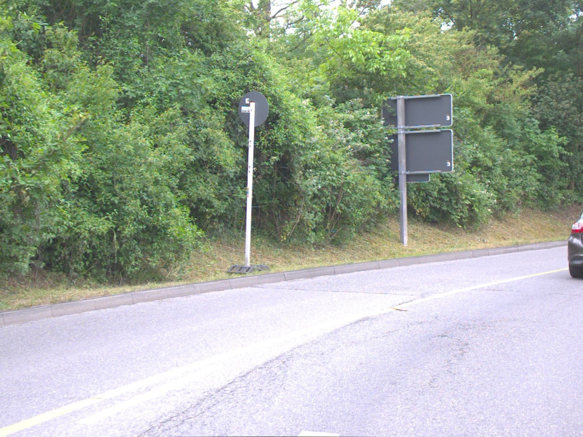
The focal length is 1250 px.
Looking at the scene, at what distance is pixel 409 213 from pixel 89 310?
18.1 meters

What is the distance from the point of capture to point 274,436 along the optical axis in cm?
795

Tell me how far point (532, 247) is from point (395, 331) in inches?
715

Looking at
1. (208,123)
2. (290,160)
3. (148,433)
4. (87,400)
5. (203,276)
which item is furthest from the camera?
(290,160)

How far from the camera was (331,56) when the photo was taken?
32.4 meters

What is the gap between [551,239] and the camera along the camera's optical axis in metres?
33.2

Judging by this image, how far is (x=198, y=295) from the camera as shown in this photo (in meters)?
17.7

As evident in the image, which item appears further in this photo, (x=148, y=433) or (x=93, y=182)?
(x=93, y=182)

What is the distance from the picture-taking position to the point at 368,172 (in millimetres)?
26877

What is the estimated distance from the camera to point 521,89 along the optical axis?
124ft

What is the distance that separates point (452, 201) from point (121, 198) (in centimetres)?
1587

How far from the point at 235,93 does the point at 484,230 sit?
13.0 meters

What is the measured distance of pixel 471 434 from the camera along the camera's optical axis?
8255 mm

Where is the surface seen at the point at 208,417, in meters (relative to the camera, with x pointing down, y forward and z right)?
(1.36, 8.57, -0.57)

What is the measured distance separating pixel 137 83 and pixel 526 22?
29118 millimetres

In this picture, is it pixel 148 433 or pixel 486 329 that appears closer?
pixel 148 433

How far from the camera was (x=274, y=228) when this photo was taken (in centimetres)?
2535

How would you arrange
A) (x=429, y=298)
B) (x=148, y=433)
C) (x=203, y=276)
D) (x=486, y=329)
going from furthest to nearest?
(x=203, y=276), (x=429, y=298), (x=486, y=329), (x=148, y=433)

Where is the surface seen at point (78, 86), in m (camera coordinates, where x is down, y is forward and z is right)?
(-1.95, 18.53, -3.16)

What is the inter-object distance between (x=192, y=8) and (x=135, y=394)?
13019mm

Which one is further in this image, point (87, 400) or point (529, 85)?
point (529, 85)

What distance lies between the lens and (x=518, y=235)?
35.1 m

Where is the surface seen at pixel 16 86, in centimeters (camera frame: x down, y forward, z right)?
(-165, 1565, -346)
